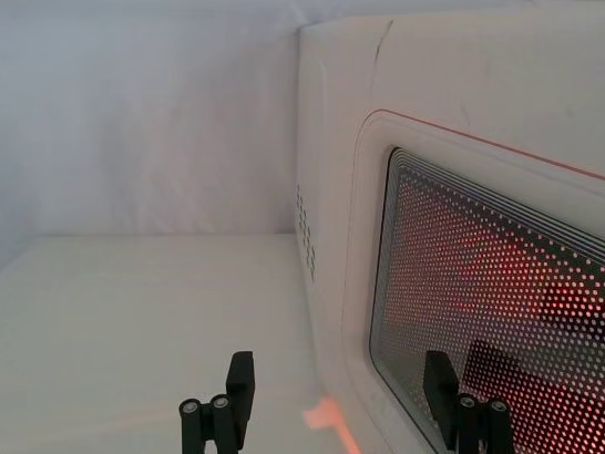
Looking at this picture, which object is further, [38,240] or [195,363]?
[38,240]

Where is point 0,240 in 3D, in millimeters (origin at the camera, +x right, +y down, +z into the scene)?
(-376, 17, 553)

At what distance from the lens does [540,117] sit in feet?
0.383

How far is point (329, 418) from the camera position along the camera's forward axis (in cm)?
30.4

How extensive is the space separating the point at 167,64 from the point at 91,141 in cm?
12.9

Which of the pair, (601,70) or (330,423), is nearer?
(601,70)

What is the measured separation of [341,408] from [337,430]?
0.060 ft

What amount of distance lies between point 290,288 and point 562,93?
0.367 meters

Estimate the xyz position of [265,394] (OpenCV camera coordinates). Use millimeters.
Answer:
(-27, 122, 322)

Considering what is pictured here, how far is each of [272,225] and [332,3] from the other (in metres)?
0.272

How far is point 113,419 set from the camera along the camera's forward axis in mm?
300

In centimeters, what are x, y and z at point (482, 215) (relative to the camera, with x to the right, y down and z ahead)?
(6.6, -0.4, 15.8)

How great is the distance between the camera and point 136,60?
48.3 centimetres

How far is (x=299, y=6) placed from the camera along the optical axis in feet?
1.541

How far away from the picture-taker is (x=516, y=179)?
5.08 inches

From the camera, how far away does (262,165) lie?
1.769 ft

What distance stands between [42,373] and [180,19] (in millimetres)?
365

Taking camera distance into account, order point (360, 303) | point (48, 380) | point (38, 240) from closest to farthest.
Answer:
point (360, 303)
point (48, 380)
point (38, 240)

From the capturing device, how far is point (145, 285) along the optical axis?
45.6 cm

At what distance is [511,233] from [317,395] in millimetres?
221

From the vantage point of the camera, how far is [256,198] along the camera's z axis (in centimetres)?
55.6

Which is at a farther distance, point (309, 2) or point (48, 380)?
point (309, 2)

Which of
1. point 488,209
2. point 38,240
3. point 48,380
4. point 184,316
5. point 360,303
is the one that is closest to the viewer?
point 488,209
